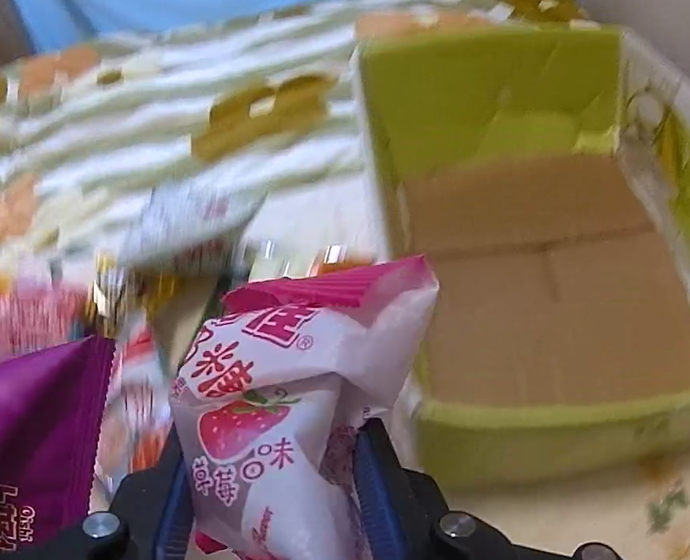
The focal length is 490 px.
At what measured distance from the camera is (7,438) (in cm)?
11.5

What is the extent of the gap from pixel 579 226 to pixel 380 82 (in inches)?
7.46

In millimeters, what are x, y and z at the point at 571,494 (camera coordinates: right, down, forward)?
(137, 121, 242)

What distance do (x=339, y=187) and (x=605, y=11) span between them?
3.922 feet

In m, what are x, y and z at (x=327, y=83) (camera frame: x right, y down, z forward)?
(-0.024, -0.358, 0.830)

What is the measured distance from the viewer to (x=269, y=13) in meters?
1.022

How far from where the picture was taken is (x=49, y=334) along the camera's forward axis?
30.9 cm

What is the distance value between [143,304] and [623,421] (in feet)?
0.985

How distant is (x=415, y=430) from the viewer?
183 mm

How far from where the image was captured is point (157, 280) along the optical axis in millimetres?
329

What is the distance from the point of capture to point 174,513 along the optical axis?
7.8 centimetres

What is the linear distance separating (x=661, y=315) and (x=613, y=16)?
1.182m

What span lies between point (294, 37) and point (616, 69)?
0.750 m

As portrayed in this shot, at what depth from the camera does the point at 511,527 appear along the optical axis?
237 millimetres

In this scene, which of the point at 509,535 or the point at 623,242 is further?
the point at 623,242

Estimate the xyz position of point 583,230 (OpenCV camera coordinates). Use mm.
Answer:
(188, -40, 347)

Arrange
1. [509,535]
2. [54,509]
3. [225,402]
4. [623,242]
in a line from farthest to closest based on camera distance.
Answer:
[623,242] → [509,535] → [54,509] → [225,402]

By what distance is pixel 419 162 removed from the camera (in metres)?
0.398

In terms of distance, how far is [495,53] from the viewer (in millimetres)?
348

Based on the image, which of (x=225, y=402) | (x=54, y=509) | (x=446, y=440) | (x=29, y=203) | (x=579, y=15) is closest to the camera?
(x=225, y=402)

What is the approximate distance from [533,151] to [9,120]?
1144 millimetres

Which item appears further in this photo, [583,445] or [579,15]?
[579,15]

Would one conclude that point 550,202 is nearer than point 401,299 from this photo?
No
